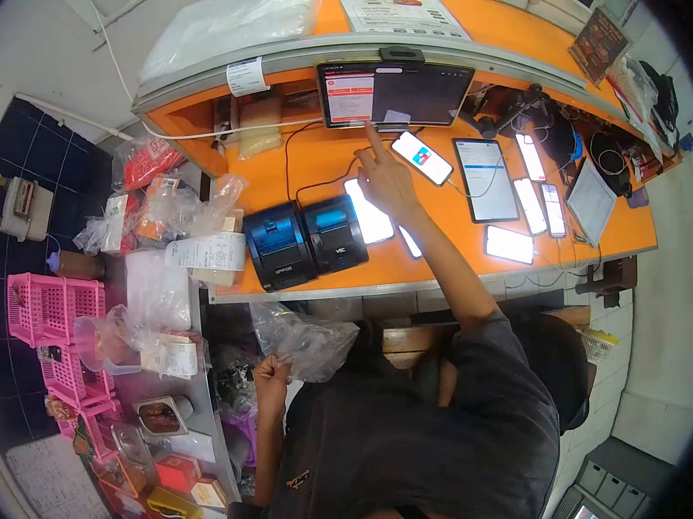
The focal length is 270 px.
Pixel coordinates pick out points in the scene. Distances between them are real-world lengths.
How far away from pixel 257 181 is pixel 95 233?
51.4 centimetres

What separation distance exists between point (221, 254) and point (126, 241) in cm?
39.0

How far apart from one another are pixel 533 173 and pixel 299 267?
2.411ft

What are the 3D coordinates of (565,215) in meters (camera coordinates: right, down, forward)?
(0.692, -0.135, 0.618)

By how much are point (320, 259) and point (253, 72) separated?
0.375 m

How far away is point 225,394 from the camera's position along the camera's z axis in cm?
84.9

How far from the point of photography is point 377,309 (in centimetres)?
139.7

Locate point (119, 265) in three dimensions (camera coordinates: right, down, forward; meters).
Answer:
(-0.742, 0.022, 0.643)

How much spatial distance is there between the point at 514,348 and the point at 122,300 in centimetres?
103.5

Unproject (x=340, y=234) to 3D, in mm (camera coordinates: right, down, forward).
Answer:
(-12, -50, 541)

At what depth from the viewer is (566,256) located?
0.605 m

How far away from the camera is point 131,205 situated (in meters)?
0.582

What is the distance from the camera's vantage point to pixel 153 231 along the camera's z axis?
1.799 feet

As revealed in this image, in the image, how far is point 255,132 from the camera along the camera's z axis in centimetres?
62.0

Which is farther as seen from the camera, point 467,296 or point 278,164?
point 278,164

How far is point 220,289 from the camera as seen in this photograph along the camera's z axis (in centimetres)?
58.8

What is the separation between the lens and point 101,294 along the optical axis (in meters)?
0.590

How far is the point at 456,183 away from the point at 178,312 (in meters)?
0.782

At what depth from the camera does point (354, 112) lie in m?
0.416

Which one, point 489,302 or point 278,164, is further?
point 278,164
